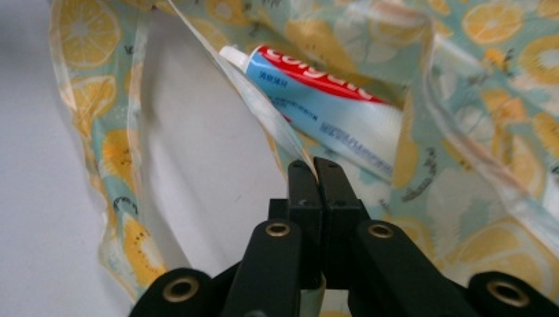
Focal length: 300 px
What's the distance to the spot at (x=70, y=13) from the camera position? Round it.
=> 20 cm
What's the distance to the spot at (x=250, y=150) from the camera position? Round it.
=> 20 cm
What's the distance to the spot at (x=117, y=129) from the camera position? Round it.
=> 19 cm
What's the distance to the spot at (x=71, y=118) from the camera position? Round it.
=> 20 cm
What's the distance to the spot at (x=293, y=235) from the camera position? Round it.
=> 7 cm
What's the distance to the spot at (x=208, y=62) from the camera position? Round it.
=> 24 cm
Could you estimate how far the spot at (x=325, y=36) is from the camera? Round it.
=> 19 cm
